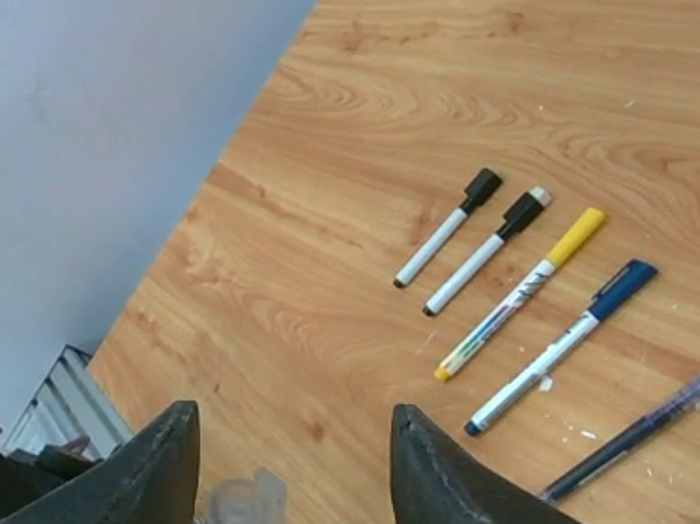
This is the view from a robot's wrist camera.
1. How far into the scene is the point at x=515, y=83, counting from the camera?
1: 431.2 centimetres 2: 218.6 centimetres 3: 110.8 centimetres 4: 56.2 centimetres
4
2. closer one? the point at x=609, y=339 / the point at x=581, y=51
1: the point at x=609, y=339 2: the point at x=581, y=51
1
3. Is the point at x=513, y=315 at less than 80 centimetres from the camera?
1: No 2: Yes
2
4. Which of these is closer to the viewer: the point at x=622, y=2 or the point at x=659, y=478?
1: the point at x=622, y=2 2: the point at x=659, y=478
2
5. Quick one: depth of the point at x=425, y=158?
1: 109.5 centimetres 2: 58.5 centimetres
2
